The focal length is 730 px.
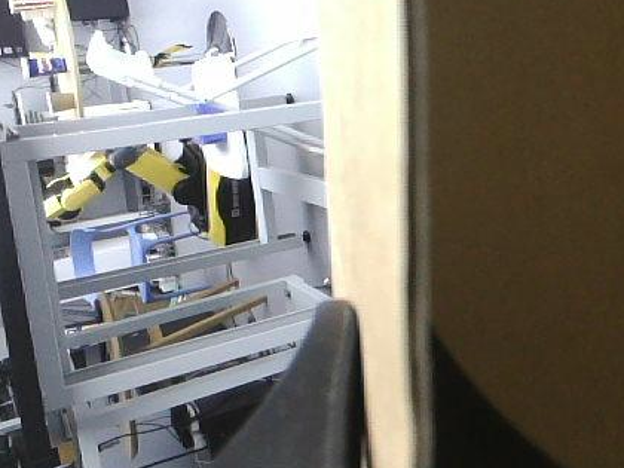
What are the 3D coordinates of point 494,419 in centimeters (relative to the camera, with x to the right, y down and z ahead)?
(2.0, 2.0, 8.2)

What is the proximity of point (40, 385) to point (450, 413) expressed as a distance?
1.73m

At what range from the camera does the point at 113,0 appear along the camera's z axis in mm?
4723

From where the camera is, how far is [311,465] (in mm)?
75

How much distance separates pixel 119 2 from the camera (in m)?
4.74

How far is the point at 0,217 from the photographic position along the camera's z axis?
155.7 cm

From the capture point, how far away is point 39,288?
64.13 inches

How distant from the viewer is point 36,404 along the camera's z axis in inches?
66.17

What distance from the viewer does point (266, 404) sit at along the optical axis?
0.09 meters

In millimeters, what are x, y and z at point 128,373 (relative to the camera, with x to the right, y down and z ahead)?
(-399, 302, 1694)

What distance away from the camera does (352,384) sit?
94mm

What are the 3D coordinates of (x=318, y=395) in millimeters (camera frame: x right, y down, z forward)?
(1, 19, 89)

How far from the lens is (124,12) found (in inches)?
187.87
